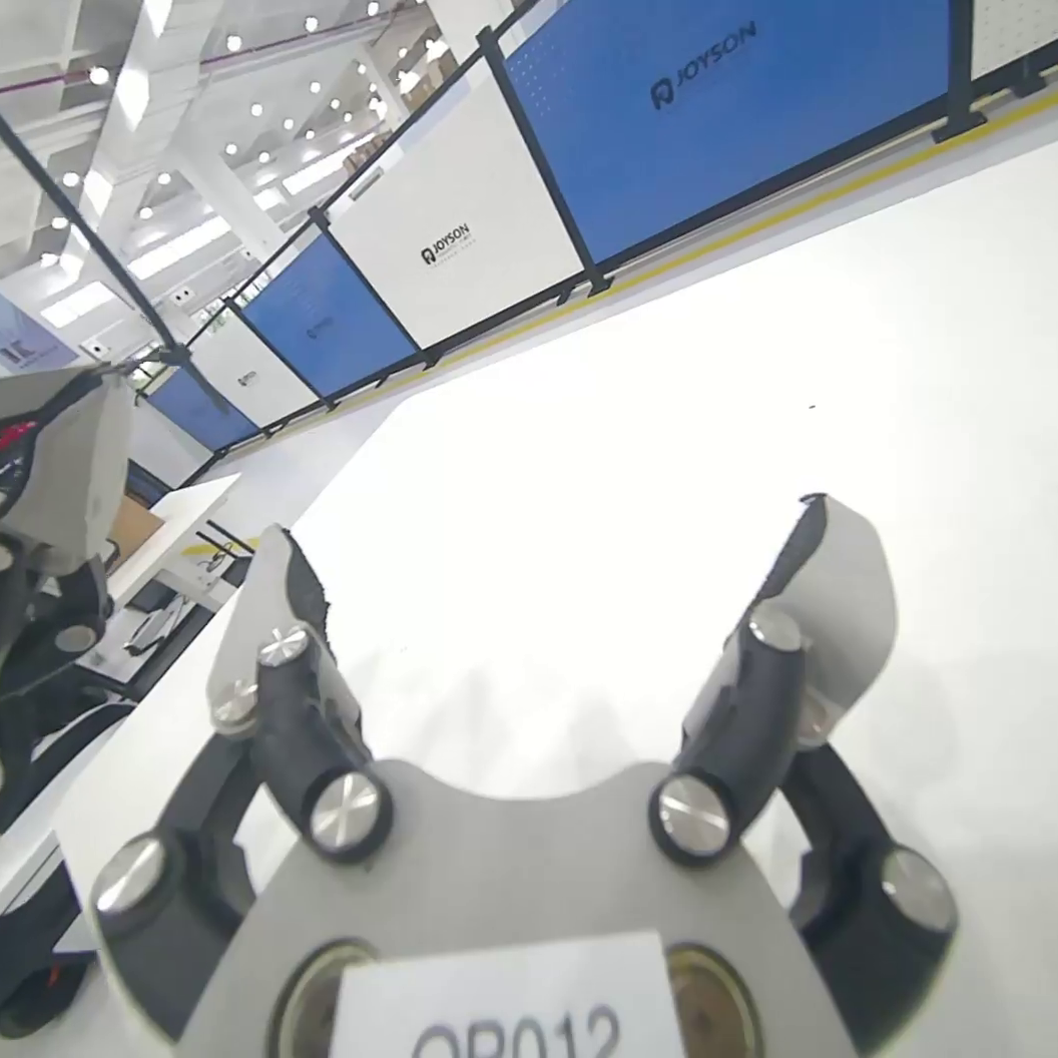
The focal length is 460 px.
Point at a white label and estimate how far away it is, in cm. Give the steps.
Location: (596, 997)
Edges: (340, 994), (670, 994)
Apparent size = 670 - 340 = 330 px
True size ≈ 3.2 cm
Distance from the camera = focal length * true size / apparent size = 460 * 3.2 / 330 = 4.5 cm
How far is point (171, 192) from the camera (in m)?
4.695
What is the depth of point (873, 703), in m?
0.147
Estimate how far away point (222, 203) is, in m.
4.734
